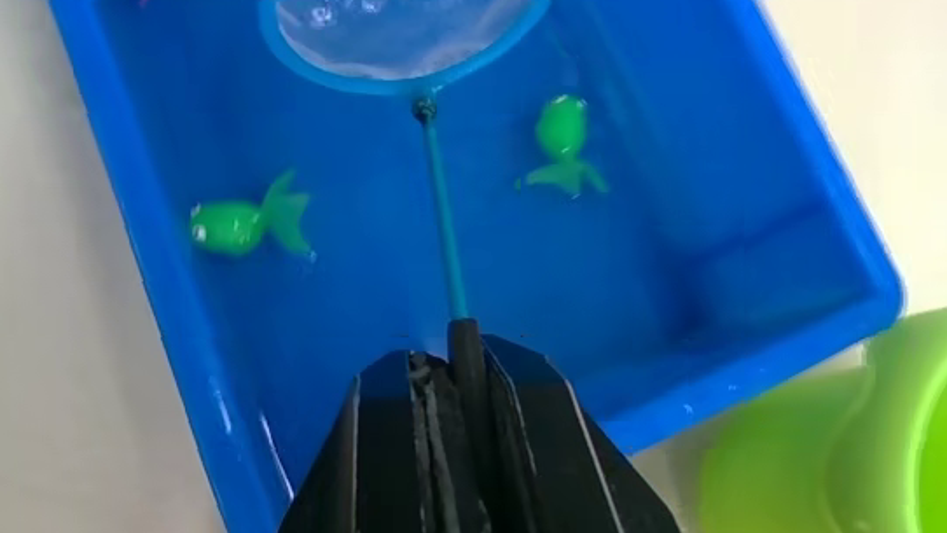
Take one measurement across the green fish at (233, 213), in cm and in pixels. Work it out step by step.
Actual size ≈ 3.3 cm
Endpoints: (190, 215), (302, 212)
Apparent size = √((302 - 190)² + (215 - 212)²) = 112 px
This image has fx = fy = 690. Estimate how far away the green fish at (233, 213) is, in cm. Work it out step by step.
Depth = focal length × actual size / apparent size = 690 × 3.3 / 112 = 20.3 cm
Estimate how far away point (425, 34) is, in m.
0.20
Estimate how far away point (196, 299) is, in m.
0.15
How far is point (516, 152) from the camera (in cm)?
23.2
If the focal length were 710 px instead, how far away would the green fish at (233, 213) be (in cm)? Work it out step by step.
Depth = focal length × actual size / apparent size = 710 × 3.3 / 112 = 20.9 cm
